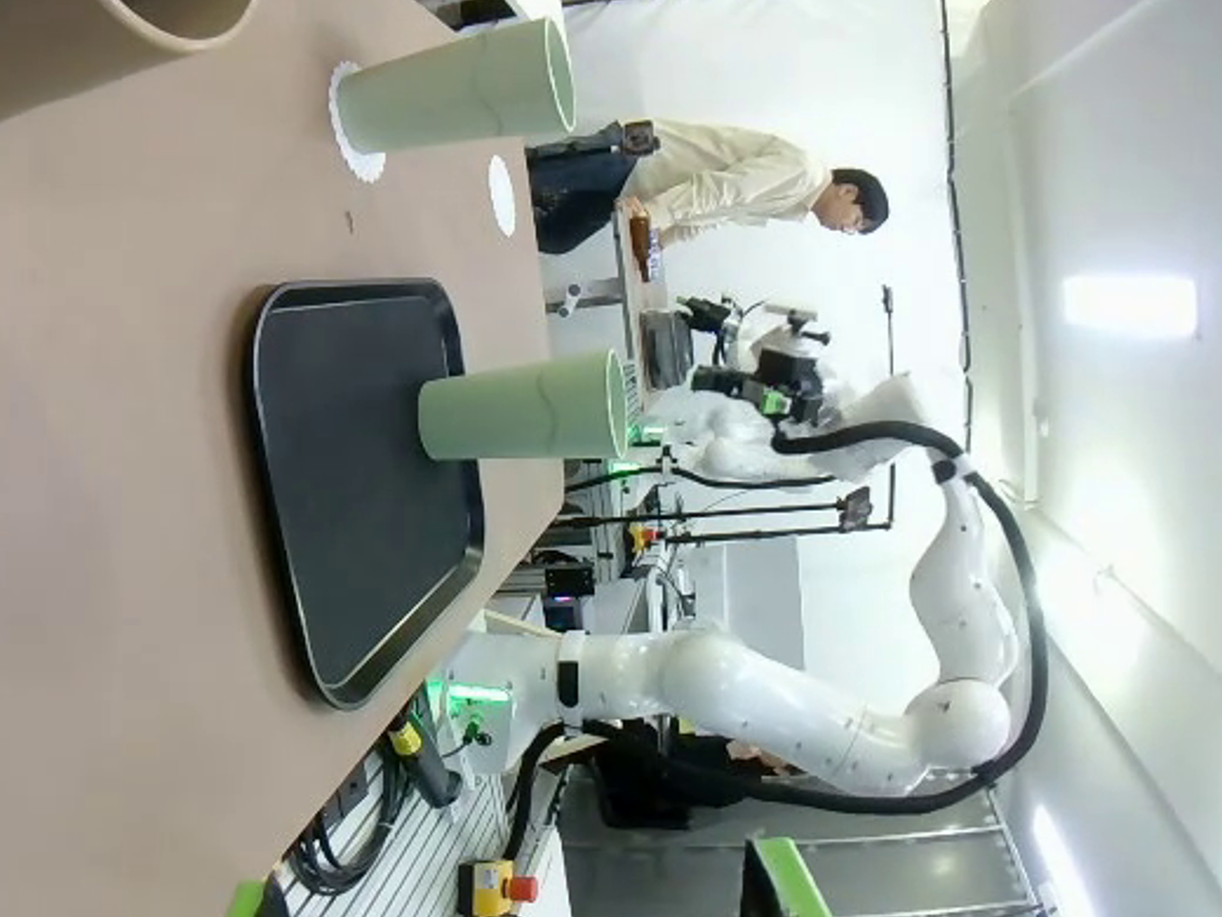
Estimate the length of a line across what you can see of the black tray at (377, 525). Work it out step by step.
Physical span ~ 26.1 cm
Edge pixels: (340, 284), (395, 661)
Apparent span = sqrt((395 - 340)**2 + (661 - 284)**2) = 381 px
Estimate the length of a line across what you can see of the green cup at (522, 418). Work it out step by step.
Physical span ~ 6.9 cm
Edge pixels: (522, 366), (523, 456)
Apparent span = sqrt((523 - 522)**2 + (456 - 366)**2) = 90 px
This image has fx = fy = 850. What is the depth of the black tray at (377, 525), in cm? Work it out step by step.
Distance = focal length * physical span / apparent span = 850 * 26.1 / 381 = 58.2 cm
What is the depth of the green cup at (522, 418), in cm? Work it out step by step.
Distance = focal length * physical span / apparent span = 850 * 6.9 / 90 = 65.2 cm
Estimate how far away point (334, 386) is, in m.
0.537
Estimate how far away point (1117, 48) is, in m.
1.990
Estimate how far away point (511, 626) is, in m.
1.157
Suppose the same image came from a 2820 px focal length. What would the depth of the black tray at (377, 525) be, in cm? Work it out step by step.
Distance = focal length * physical span / apparent span = 2820 * 26.1 / 381 = 193.2 cm
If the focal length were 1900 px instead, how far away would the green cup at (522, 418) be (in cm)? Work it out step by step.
Distance = focal length * physical span / apparent span = 1900 * 6.9 / 90 = 145.7 cm
